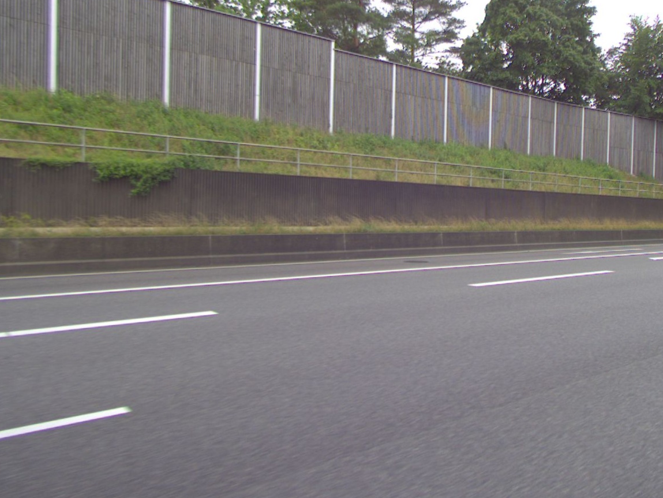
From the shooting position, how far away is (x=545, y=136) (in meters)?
37.9

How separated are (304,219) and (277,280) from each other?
7.85 meters

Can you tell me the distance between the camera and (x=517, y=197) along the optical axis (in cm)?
2805

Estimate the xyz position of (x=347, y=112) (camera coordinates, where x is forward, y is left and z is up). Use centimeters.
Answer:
(2862, -83, 659)

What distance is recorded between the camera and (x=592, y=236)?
98.1ft

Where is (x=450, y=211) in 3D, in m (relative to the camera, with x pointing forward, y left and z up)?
(25.49, -5.40, 1.61)

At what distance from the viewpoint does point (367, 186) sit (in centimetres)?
2274

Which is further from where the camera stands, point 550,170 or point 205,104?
point 550,170

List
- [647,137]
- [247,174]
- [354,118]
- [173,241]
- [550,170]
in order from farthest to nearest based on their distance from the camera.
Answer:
1. [647,137]
2. [550,170]
3. [354,118]
4. [247,174]
5. [173,241]

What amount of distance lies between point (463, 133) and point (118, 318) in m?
27.9

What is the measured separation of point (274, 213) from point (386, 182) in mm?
5260

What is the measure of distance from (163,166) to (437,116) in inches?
728

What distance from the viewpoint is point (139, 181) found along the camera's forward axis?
17685 millimetres

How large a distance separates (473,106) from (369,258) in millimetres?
17427

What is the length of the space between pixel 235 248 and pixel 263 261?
1.01m

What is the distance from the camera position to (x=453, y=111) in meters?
32.7

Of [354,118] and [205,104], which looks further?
[354,118]

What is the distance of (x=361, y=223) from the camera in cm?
2165

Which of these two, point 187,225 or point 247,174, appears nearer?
point 187,225

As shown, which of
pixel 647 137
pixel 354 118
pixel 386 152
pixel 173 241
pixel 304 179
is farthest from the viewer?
pixel 647 137

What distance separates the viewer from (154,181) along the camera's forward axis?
59.5ft

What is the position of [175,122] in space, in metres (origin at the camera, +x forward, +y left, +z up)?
(21.60, 5.70, 4.49)

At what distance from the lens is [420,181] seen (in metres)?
25.4
